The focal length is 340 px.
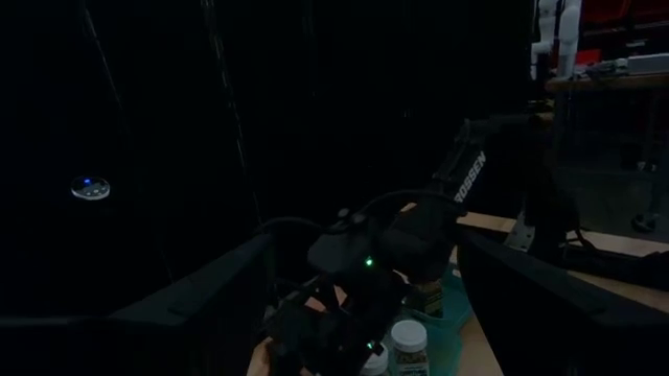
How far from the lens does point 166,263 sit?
145.4 centimetres

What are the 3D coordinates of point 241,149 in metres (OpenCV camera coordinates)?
(-0.450, -0.197, 1.609)

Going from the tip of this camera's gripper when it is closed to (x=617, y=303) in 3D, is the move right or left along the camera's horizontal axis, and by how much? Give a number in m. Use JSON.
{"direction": "right", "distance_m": 0.042}

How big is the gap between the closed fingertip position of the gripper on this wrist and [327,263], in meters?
0.219

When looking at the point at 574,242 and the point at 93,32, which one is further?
the point at 93,32

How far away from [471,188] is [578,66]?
2.593 m

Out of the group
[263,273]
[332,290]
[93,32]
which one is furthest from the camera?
[93,32]

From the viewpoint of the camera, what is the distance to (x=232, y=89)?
1519mm

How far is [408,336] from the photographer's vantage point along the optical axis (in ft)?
1.403

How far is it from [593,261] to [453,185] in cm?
46.2

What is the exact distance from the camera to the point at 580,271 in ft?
2.180

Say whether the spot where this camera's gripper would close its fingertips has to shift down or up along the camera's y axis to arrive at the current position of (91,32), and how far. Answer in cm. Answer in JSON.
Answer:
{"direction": "up", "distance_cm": 57.7}

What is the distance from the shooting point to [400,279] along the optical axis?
0.363 metres

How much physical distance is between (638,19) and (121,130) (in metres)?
4.158

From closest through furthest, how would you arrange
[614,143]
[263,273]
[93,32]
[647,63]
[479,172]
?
[263,273], [479,172], [93,32], [647,63], [614,143]

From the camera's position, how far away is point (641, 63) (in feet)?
6.578

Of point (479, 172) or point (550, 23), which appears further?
point (550, 23)

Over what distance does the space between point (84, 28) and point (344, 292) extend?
139.1cm

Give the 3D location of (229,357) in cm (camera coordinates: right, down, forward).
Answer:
(-2.4, 3.7, 7.4)

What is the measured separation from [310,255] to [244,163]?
1372mm

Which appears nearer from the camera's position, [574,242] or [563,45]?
[574,242]

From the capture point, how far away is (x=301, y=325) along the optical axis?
30.9cm

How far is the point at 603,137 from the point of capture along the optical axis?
2850 millimetres

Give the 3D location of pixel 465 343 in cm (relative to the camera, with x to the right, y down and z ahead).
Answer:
(20.8, 24.5, 54.1)

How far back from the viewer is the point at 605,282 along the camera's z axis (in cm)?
62.7

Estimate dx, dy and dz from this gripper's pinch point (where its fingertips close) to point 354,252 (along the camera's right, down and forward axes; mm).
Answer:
(7, 38, 208)

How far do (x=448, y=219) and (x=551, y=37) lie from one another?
8.129ft
